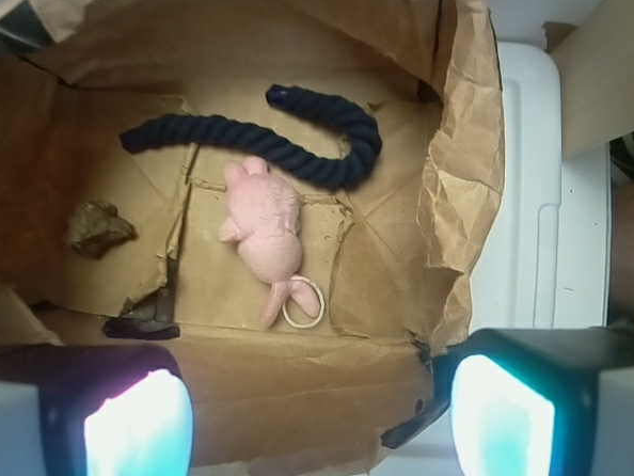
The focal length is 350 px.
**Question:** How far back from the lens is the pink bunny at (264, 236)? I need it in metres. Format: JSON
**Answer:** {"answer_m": 0.200}

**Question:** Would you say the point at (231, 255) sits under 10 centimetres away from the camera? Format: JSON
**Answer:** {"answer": false}

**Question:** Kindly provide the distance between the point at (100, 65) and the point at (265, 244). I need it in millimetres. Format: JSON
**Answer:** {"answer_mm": 165}

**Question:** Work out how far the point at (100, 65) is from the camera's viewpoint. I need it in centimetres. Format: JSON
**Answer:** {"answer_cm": 21.8}

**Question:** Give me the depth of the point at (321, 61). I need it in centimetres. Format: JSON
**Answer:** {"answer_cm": 22.7}

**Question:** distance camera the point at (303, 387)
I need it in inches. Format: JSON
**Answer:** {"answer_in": 6.7}

